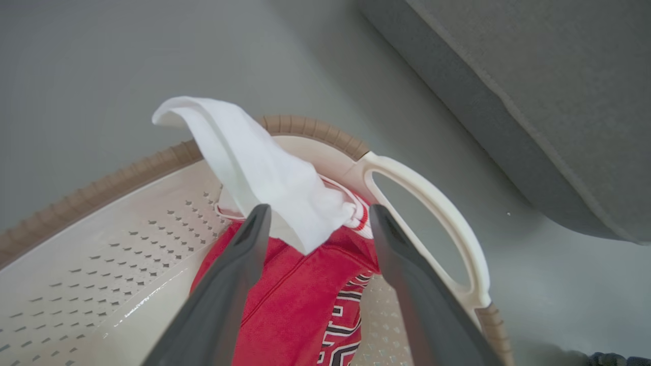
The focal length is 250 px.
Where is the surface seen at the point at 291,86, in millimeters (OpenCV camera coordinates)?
(-42, -118, 333)

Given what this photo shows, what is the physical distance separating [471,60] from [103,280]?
397 mm

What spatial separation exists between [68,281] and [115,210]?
0.074m

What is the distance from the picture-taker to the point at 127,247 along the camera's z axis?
0.186m

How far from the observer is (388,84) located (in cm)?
34.1

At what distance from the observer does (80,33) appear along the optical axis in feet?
1.096

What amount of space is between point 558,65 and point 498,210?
0.192 metres

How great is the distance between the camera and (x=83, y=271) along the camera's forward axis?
17.1cm

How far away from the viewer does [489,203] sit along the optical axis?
33.4 cm

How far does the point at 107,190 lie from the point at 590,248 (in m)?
0.562

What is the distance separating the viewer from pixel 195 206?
19.3cm

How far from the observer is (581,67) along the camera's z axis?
0.659 ft

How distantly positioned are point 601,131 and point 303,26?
351 millimetres

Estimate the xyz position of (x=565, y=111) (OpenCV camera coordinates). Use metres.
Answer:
(0.228, -0.060, 0.225)

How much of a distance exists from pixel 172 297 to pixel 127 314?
0.041 meters

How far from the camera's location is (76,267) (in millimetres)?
163

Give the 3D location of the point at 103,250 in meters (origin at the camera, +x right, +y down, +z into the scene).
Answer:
(-0.153, 0.052, 0.171)

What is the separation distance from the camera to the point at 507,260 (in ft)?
1.065
